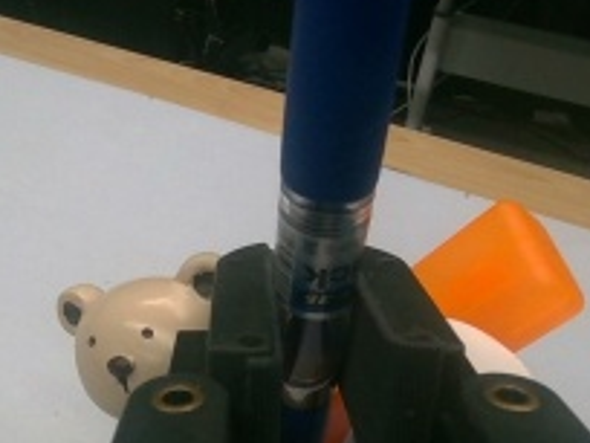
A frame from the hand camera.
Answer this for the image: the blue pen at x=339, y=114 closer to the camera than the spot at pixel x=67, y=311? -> Yep.
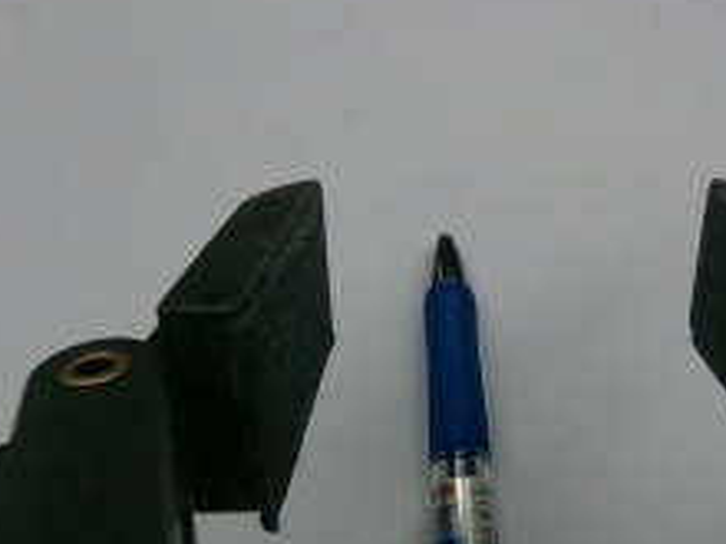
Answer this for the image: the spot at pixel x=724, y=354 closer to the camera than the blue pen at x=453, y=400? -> Yep.
